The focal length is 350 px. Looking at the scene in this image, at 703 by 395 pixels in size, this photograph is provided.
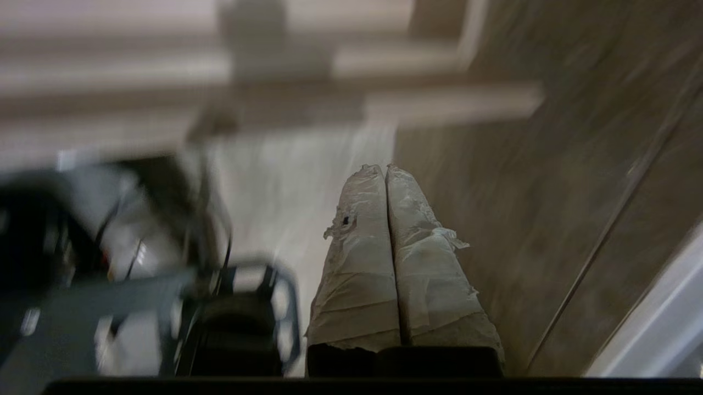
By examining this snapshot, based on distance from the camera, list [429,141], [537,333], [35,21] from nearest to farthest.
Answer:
[35,21] < [537,333] < [429,141]

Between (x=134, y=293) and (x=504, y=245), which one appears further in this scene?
(x=504, y=245)

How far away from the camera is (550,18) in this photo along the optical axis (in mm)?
389

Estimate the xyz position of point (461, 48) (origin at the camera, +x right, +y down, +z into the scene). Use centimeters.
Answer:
(10.9, -15.1, 35.8)

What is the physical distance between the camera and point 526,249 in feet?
1.58

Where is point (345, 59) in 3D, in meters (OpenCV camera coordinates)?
(-0.007, -0.131, 0.335)

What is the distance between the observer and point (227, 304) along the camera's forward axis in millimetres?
359

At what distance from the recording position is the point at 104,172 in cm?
47.5

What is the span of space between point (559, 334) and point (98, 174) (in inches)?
25.02

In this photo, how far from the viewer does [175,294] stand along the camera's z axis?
366 millimetres

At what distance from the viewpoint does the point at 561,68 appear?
1.294 ft

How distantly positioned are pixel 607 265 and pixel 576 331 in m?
0.10

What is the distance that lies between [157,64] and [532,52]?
15.92 inches

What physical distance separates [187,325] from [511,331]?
445 millimetres

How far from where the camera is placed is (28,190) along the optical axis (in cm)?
44.2

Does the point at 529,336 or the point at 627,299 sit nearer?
the point at 627,299

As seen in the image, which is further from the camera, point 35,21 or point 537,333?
point 537,333

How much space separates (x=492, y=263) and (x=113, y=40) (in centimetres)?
55.5

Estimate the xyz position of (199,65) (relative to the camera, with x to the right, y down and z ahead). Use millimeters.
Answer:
(-131, -114, 302)

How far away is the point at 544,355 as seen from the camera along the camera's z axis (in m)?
0.47

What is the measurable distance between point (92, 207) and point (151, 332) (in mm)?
236

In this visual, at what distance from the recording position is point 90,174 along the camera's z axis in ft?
1.53

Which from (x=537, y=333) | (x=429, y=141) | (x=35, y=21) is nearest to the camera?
(x=35, y=21)
